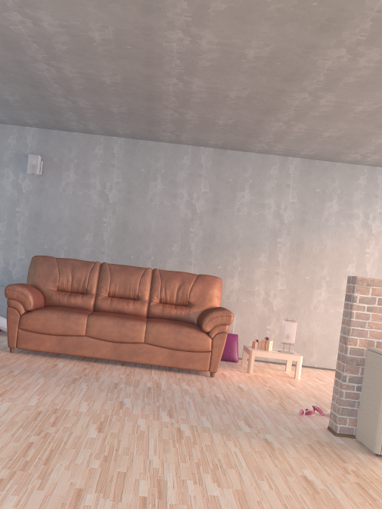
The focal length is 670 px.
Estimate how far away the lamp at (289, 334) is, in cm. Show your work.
Edges: (287, 319), (283, 352)
Physical size ≈ 35.1 cm
Size in pixels = √((287 - 283)² + (352 - 319)²) = 33 px
Depth = focal length · physical size / size in pixels = 670 · 35.1 / 33 = 712.6 cm
